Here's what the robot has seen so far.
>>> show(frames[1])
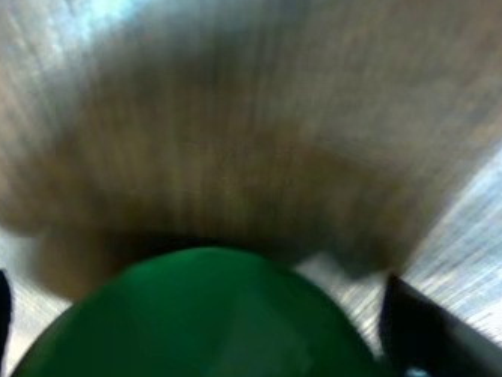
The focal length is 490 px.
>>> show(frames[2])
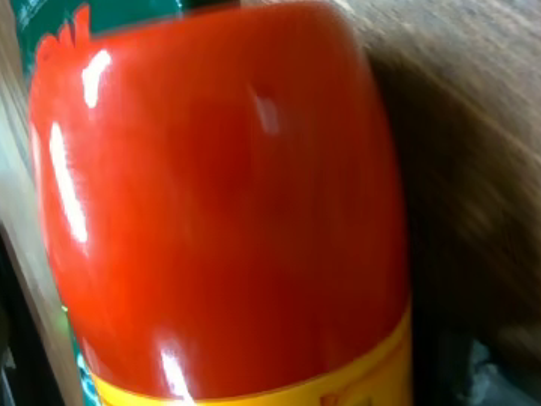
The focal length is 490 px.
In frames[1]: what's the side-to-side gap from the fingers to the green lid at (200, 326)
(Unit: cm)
Right by 0.1 centimeters.

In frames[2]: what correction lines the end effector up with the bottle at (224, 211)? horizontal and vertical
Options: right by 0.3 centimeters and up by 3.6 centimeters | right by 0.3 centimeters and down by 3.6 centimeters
right by 0.3 centimeters and up by 3.6 centimeters

